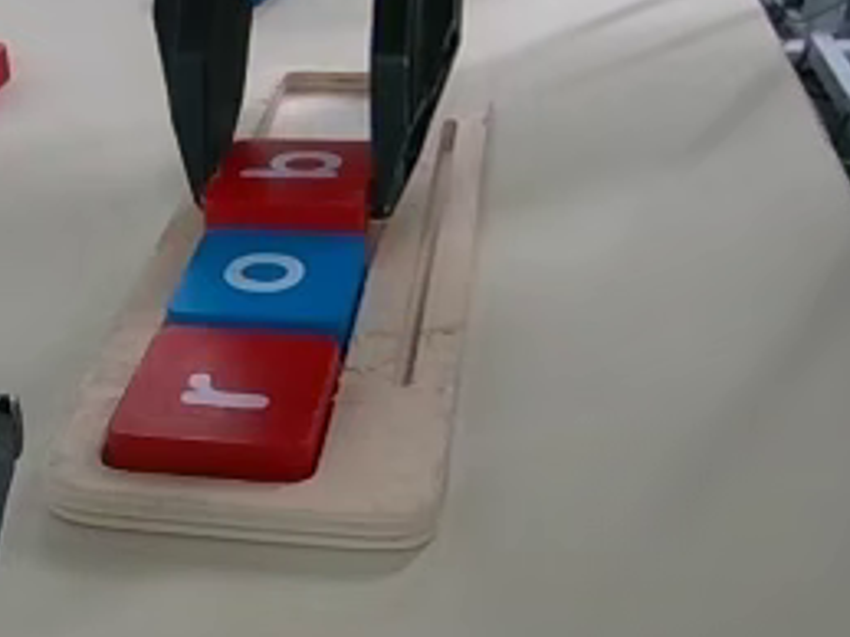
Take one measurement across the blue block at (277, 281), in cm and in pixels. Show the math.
Actual span ≈ 3.0 cm
Edge pixels: (187, 269), (360, 292)
Span in pixels = sqrt((360 - 187)^2 + (292 - 269)^2) = 175 px
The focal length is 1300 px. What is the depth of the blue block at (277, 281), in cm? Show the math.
Distance from the camera = focal length * actual span / span in pixels = 1300 * 3.0 / 175 = 22.3 cm
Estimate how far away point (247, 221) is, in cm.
24.1
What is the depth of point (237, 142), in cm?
26.9
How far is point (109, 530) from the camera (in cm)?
18.4
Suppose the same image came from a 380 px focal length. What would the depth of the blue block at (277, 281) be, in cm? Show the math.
Distance from the camera = focal length * actual span / span in pixels = 380 * 3.0 / 175 = 6.5 cm
